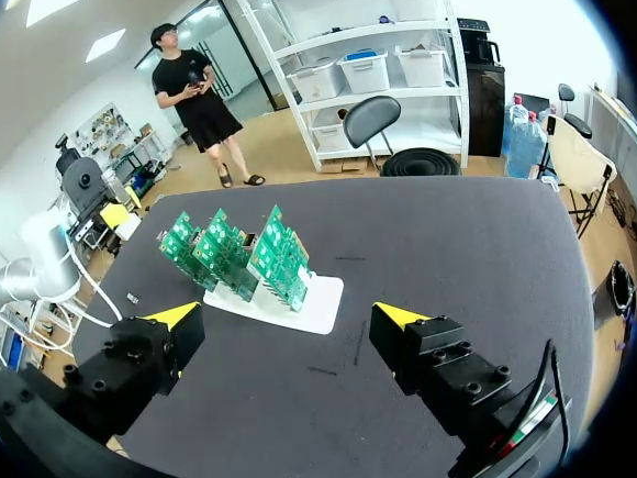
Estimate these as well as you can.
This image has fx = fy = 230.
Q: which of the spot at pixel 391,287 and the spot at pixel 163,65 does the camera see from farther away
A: The spot at pixel 163,65.
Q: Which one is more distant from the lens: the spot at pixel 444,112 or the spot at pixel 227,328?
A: The spot at pixel 444,112.
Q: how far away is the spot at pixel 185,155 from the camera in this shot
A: Around 140.6 in.
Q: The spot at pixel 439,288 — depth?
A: Around 10.1 in.
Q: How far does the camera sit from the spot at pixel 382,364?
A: Around 8.8 in.
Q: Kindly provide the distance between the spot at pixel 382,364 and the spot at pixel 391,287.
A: Around 3.9 in.
